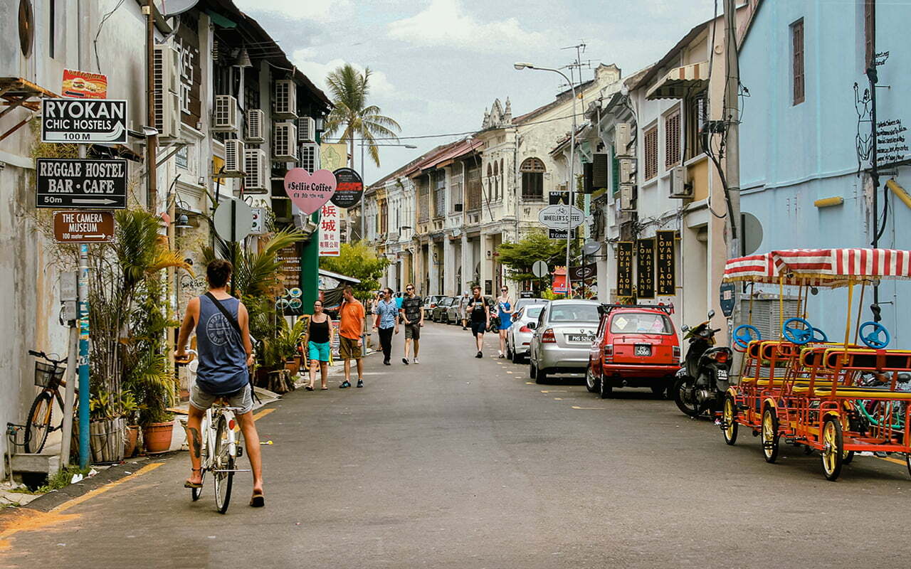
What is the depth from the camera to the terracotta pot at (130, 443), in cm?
1237.5
